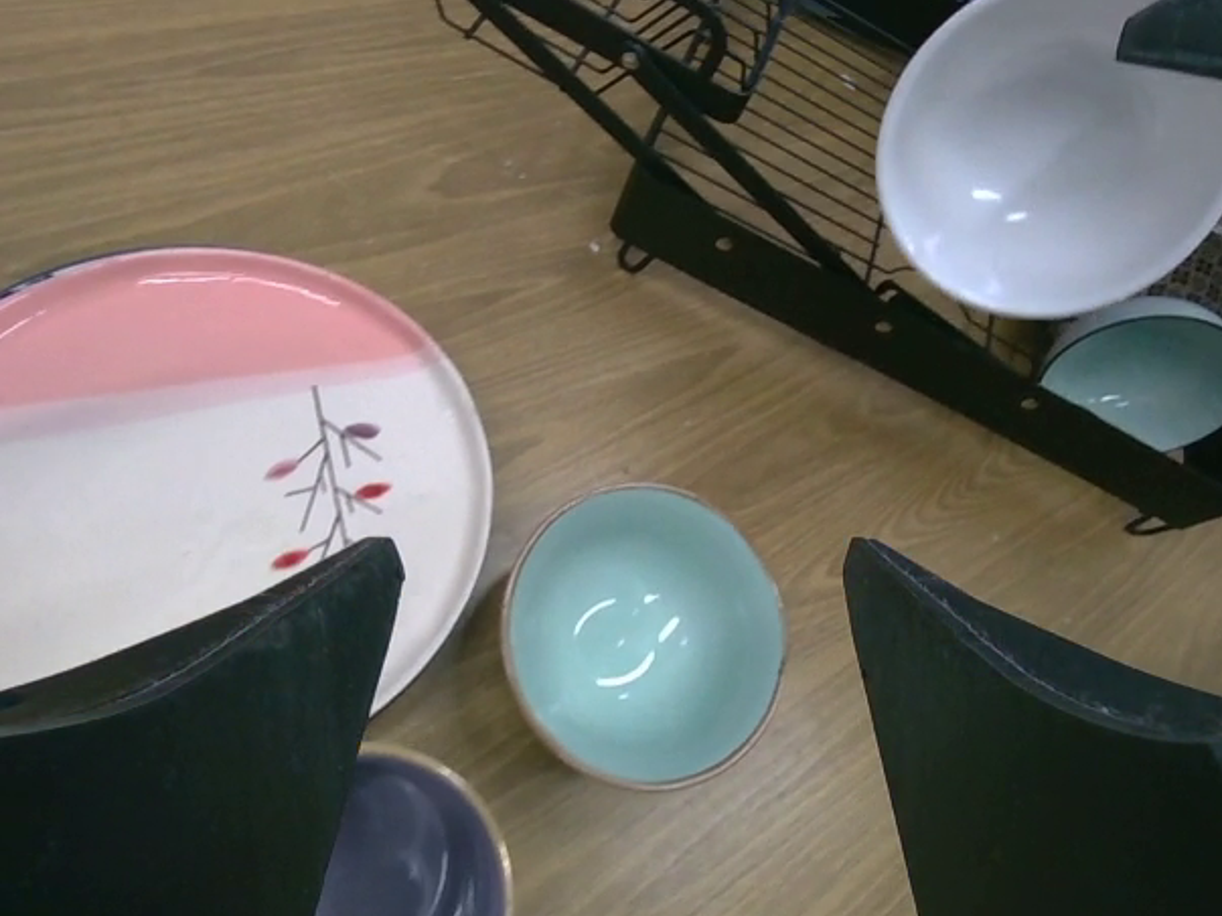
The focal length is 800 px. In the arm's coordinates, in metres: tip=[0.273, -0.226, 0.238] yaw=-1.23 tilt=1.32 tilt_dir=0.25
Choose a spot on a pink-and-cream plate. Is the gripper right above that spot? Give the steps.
Pink-and-cream plate: pixel (183, 430)
Where the gripper would land: (465, 703)
Gap right in the image ≈ -0.120 m
Gap up in the image ≈ 0.089 m
Image right, in the arm's axes = (cos(yaw), sin(yaw)) = (cos(-1.23), sin(-1.23)) = (0.334, -0.942)
Image up, in the arm's axes = (-sin(yaw), cos(yaw)) = (0.942, 0.334)
Move = gap right × image right + gap up × image up = -0.120 × (0.334, -0.942) + 0.089 × (0.942, 0.334) = (0.044, 0.143) m
New position = tip + move = (0.273, -0.226) + (0.044, 0.143) = (0.317, -0.083) m
Length of the move = √(0.044² + 0.143²) = 0.150 m
Lined up (within 0.02 m)? 0.150 ≥ 0.02, so no
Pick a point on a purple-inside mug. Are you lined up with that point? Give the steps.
Purple-inside mug: pixel (404, 854)
Where the gripper would land: (465, 703)
Gap right in the image ≈ -0.018 m
Gap up in the image ≈ -0.057 m
Image right, in the arm's axes = (cos(yaw), sin(yaw)) = (cos(-1.23), sin(-1.23)) = (0.334, -0.942)
Image up, in the arm's axes = (-sin(yaw), cos(yaw)) = (0.942, 0.334)
Move = gap right × image right + gap up × image up = -0.018 × (0.334, -0.942) + (-0.057) × (0.942, 0.334) = (-0.060, -0.002) m
New position = tip + move = (0.273, -0.226) + (-0.060, -0.002) = (0.213, -0.228) m
Length of the move = √((-0.060)² + (-0.002)²) = 0.060 m
Lined up (within 0.02 m)? 0.060 ≥ 0.02, so no
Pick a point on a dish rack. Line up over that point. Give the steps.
Dish rack: pixel (892, 329)
Where the gripper would land: (465, 703)
Gap right in the image ≈ 0.195 m
Gap up in the image ≈ 0.191 m
Image right, in the arm's axes = (cos(yaw), sin(yaw)) = (cos(-1.23), sin(-1.23)) = (0.334, -0.942)
Image up, in the arm's axes = (-sin(yaw), cos(yaw)) = (0.942, 0.334)
Move = gap right × image right + gap up × image up = 0.195 × (0.334, -0.942) + 0.191 × (0.942, 0.334) = (0.245, -0.120) m
New position = tip + move = (0.273, -0.226) + (0.245, -0.120) = (0.518, -0.346) m
Length of the move = √(0.245² + (-0.120)²) = 0.273 m
Already lined up (within 0.02 m)? 0.273 ≥ 0.02, so no
